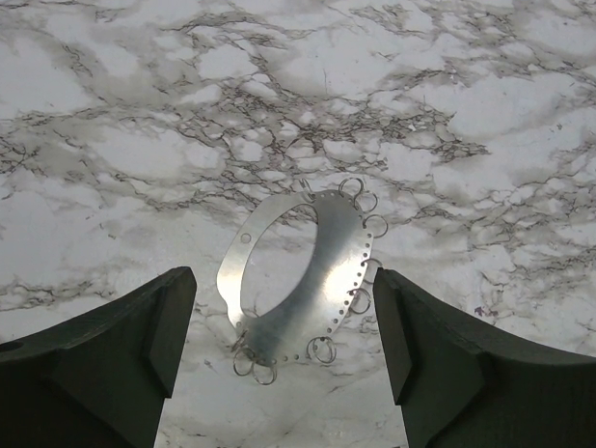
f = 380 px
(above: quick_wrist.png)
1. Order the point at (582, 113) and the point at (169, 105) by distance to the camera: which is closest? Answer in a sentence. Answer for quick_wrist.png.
In the depth comparison of the point at (582, 113) and the point at (169, 105), the closer one is the point at (169, 105).
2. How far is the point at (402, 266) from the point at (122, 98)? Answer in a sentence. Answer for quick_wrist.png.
A straight line from the point at (402, 266) to the point at (122, 98) would be 306 mm long.
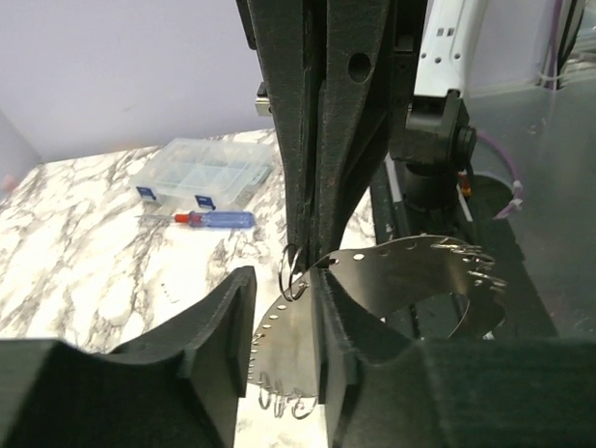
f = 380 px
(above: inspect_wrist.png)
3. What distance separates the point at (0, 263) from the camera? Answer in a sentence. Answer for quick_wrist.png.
From the lens, the point at (0, 263) is about 301 mm away.
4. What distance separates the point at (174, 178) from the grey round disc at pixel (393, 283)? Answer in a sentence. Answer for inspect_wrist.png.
The point at (174, 178) and the grey round disc at pixel (393, 283) sit about 508 mm from each other.
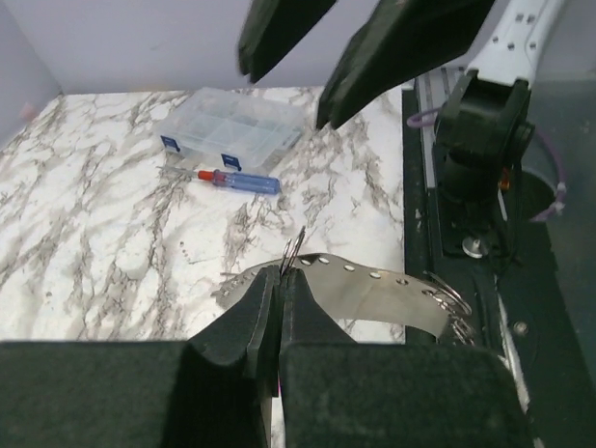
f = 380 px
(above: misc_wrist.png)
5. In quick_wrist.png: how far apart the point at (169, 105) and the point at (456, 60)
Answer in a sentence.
As the crow flies, the point at (169, 105) to the point at (456, 60) is 320 mm.
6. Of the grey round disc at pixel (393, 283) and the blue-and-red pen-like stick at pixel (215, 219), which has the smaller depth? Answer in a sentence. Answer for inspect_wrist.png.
Between the blue-and-red pen-like stick at pixel (215, 219) and the grey round disc at pixel (393, 283), the nearer to the camera turns out to be the grey round disc.
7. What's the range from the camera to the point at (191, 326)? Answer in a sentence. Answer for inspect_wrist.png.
The point at (191, 326) sits 90 mm from the camera.
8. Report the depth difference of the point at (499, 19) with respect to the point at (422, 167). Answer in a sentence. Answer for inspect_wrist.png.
Subtracting the depth of the point at (422, 167) from that of the point at (499, 19) gives 176 mm.
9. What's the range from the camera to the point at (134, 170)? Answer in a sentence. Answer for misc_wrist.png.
The point at (134, 170) is at a depth of 589 mm.
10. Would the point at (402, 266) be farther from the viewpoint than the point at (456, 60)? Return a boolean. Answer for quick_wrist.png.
false
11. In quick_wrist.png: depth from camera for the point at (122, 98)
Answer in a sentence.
The point at (122, 98) lies at roughly 352 mm from the camera.
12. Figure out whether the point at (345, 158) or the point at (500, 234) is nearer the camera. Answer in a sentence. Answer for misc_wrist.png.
Between the point at (500, 234) and the point at (345, 158), the lens is nearest to the point at (500, 234).
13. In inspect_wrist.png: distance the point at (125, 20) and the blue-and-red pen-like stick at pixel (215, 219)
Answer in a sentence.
Measured point to point, the point at (125, 20) and the blue-and-red pen-like stick at pixel (215, 219) are 397 mm apart.
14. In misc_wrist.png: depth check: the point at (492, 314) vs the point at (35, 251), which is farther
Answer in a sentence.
Of the point at (492, 314) and the point at (35, 251), the more distant from the viewpoint is the point at (35, 251).
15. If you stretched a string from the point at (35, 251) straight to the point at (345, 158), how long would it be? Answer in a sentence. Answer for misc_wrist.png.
A straight line from the point at (35, 251) to the point at (345, 158) would be 442 mm long.
